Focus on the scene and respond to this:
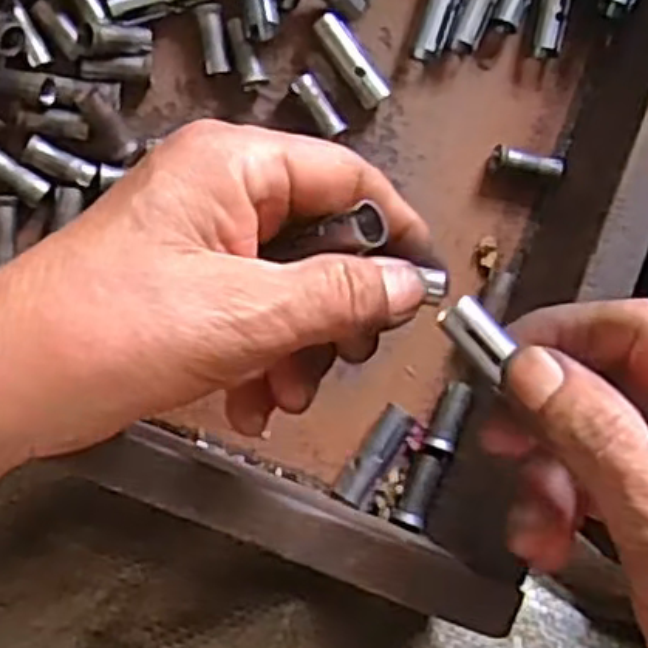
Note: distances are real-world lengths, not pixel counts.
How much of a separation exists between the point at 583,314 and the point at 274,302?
0.287ft

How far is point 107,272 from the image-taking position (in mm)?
211

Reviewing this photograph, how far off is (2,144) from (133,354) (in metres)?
0.14

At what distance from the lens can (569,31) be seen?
1.164ft

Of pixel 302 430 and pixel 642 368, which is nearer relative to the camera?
pixel 642 368

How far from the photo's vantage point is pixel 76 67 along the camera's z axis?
315mm

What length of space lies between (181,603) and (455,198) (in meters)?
0.17

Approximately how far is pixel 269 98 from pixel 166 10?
0.05 metres

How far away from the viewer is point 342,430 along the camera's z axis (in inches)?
13.47

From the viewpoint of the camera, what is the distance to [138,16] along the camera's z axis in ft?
1.06

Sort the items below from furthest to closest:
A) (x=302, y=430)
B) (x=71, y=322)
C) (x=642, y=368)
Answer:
1. (x=302, y=430)
2. (x=642, y=368)
3. (x=71, y=322)

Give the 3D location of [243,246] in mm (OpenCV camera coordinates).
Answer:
(-20, -19, 234)

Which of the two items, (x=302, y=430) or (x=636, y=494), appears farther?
(x=302, y=430)

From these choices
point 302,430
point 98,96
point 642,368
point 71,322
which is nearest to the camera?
point 71,322

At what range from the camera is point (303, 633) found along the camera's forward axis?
341mm

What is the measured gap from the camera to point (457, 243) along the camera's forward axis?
35.0cm

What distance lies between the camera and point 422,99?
0.35 meters

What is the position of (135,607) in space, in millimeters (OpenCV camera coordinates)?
(-64, 95, 328)

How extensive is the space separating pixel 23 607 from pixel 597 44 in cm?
29.1

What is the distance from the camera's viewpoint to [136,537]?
1.098ft

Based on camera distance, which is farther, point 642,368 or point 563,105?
point 563,105

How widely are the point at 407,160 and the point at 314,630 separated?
0.558 ft

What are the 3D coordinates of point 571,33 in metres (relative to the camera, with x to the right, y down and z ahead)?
(0.094, -0.110, 0.355)
